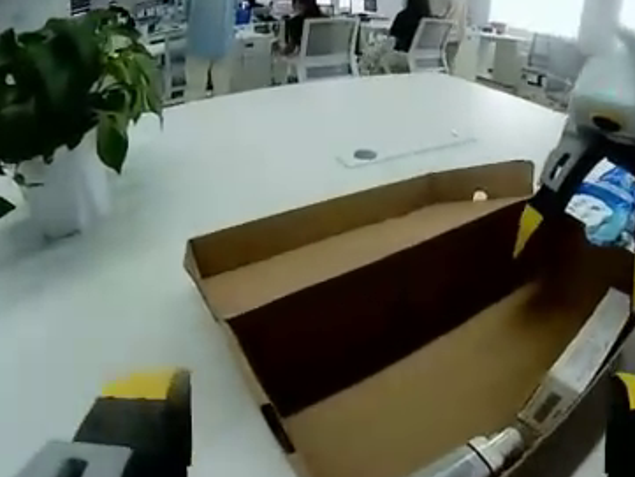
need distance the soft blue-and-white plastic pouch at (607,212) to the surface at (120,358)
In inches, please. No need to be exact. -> About 22 in
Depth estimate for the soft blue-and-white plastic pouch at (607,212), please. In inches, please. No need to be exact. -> About 14 in
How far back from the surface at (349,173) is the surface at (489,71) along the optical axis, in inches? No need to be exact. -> About 136 in
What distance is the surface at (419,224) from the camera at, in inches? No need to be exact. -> About 13 in
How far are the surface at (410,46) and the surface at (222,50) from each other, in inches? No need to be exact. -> About 58 in
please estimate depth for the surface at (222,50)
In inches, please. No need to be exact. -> About 92 in
